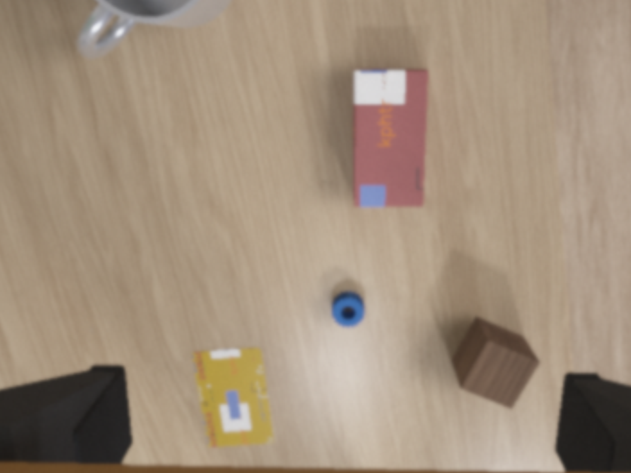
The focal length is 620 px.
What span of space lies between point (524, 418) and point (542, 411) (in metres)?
0.01

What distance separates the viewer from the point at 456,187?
1.415 feet

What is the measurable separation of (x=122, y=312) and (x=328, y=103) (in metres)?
0.22

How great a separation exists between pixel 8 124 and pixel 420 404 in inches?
14.27

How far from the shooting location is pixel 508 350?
1.381ft

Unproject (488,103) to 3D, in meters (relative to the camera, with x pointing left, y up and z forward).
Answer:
(-0.117, 0.090, 0.414)

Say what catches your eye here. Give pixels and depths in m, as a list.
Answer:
- cube (493, 362): 0.424 m
- box (389, 137): 0.395 m
- gear (348, 316): 0.454 m
- card (233, 396): 0.487 m

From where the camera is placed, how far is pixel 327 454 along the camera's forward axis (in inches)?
19.68

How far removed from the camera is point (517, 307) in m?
0.46

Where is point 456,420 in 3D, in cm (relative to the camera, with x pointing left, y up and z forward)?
(-11.2, -14.6, 48.6)

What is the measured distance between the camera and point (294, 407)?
488 mm

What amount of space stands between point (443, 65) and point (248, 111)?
0.13m

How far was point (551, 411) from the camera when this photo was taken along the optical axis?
48.0 cm

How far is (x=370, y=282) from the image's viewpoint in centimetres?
45.5

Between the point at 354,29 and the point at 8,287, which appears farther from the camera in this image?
the point at 8,287

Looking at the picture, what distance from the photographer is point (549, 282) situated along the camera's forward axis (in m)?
0.45
